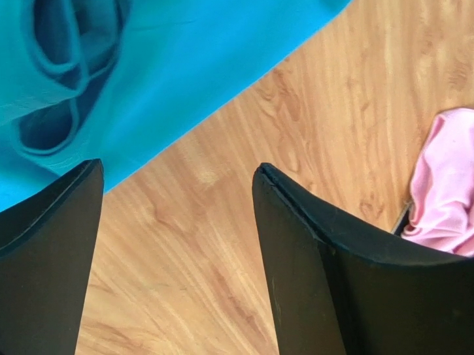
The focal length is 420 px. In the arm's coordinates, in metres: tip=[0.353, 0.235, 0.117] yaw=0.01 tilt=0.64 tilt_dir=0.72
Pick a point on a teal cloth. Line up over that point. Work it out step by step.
Teal cloth: pixel (16, 28)
Going straight down, the gripper lands at: (93, 82)
Gap right in the picture ≈ -0.034 m
Gap up in the picture ≈ 0.036 m
Picture right, in the arm's axes = (cos(yaw), sin(yaw)) = (cos(0.01), sin(0.01)) = (1.000, 0.010)
Picture up, in the arm's axes = (-sin(yaw), cos(yaw)) = (-0.010, 1.000)
Move = gap right × picture right + gap up × picture up = -0.034 × (1.000, 0.010) + 0.036 × (-0.010, 1.000) = (-0.034, 0.036) m
Goal = tip + move = (0.353, 0.235) + (-0.034, 0.036) = (0.319, 0.271) m
Length of the move = √((-0.034)² + 0.036²) = 0.050 m
Lined up already (within 0.02 m)? 0.050 ≥ 0.02, so no
